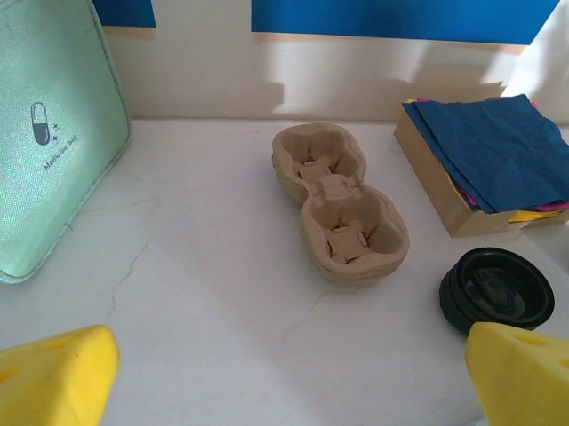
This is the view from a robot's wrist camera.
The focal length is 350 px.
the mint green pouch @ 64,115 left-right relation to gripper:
left
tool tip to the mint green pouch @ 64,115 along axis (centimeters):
29.2
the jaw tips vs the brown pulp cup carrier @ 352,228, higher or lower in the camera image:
lower
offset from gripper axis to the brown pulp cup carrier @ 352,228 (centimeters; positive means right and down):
(7.5, 12.3)
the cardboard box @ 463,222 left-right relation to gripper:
right
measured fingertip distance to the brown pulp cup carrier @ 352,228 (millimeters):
327
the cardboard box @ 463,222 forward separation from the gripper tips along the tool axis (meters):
0.308
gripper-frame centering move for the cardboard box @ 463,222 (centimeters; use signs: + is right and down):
(21.3, 12.2)
